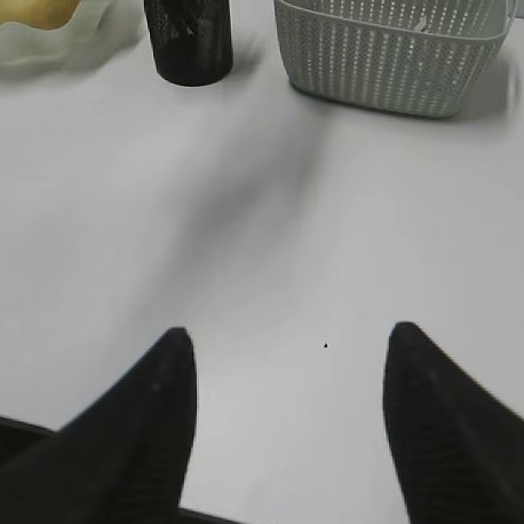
the basket @ (399, 56) lateral offset relative to the gripper: right 0.093 m
up/down move to align with the basket @ (399, 56) (tool frame): up 0.030 m
the basket @ (399, 56) forward offset from the fingertips along the approach axis: 0.378 m
